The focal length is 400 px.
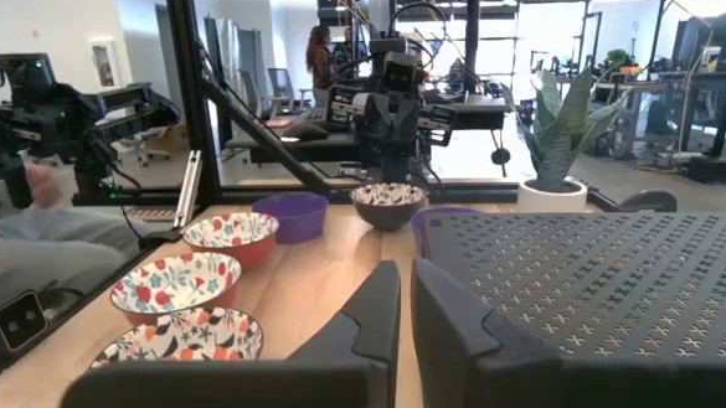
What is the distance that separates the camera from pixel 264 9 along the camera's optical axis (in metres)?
4.374

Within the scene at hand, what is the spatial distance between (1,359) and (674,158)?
492.1 centimetres

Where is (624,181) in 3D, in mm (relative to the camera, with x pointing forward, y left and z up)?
(3489, -2293, 196)

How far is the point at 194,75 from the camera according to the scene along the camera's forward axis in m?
0.711

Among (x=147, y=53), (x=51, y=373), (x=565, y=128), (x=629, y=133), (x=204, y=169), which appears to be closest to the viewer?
(x=51, y=373)

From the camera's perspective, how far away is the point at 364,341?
0.063 m

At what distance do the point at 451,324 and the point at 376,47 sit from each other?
602mm

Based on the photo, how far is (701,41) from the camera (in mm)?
3807

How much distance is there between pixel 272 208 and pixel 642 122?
4816 mm

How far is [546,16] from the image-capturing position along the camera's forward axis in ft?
13.861

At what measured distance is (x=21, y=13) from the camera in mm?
3496

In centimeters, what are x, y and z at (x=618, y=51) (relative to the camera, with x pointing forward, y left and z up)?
(419.3, -268.7, 160.5)

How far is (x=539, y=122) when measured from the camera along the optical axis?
1.883ft

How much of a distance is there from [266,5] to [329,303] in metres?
4.626

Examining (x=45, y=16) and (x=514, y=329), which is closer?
(x=514, y=329)

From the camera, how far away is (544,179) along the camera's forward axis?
1.955 ft

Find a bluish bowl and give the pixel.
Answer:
(289, 215)

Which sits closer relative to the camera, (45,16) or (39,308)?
(39,308)
